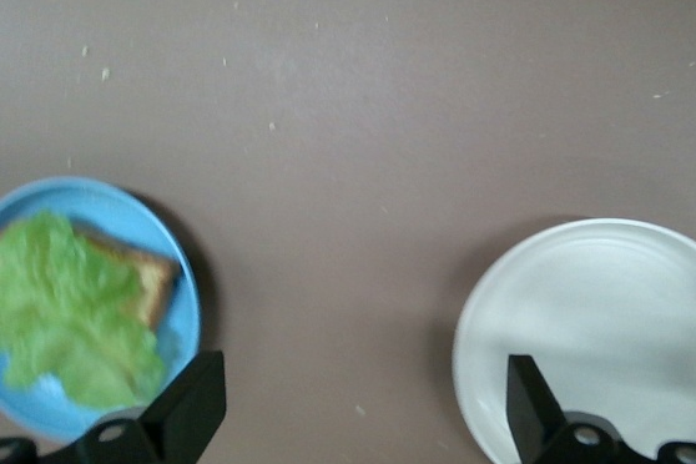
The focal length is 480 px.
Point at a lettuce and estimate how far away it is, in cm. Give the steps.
Pixel: (67, 293)
Edge pixels: (82, 237), (82, 404)
Size in pixels = 404 - 237 = 167 px
Physical size ≈ 12.0 cm
Depth = focal length · physical size / size in pixels = 480 · 12.0 / 167 = 34.5 cm
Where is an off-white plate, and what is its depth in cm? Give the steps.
Pixel: (644, 333)
Edge pixels: (607, 220), (614, 425)
Size in pixels = √((614 - 607)² + (425 - 220)²) = 205 px
Physical size ≈ 14.3 cm
Depth = focal length · physical size / size in pixels = 480 · 14.3 / 205 = 33.5 cm
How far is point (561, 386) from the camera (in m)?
0.332
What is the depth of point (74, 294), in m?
0.338
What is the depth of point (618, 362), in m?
0.327
